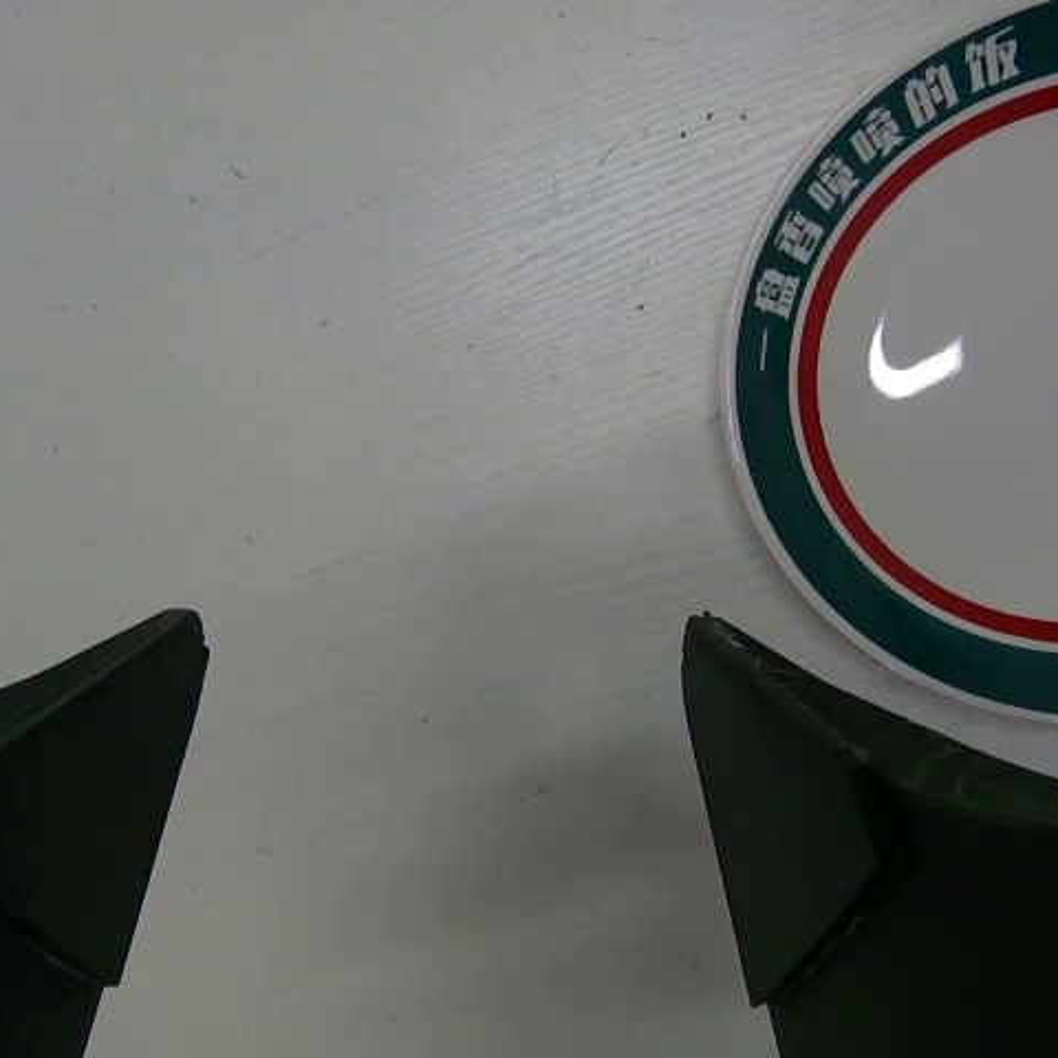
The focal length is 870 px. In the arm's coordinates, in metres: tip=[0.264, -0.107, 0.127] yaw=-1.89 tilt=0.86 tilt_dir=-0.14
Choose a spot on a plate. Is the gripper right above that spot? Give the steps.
Plate: pixel (957, 373)
Where the gripper would land: (533, 578)
Gap right in the image ≈ 0.115 m
Gap up in the image ≈ 0.057 m
Image right, in the arm's axes = (cos(yaw), sin(yaw)) = (cos(-1.89), sin(-1.89)) = (-0.314, -0.949)
Image up, in the arm's axes = (-sin(yaw), cos(yaw)) = (0.949, -0.314)
Move = gap right × image right + gap up × image up = 0.115 × (-0.314, -0.949) + 0.057 × (0.949, -0.314) = (0.018, -0.127) m
New position = tip + move = (0.264, -0.107) + (0.018, -0.127) = (0.282, -0.234) m
Length of the move = √(0.018² + (-0.127)²) = 0.128 m
Lined up (within 0.02 m)? 0.128 ≥ 0.02, so no
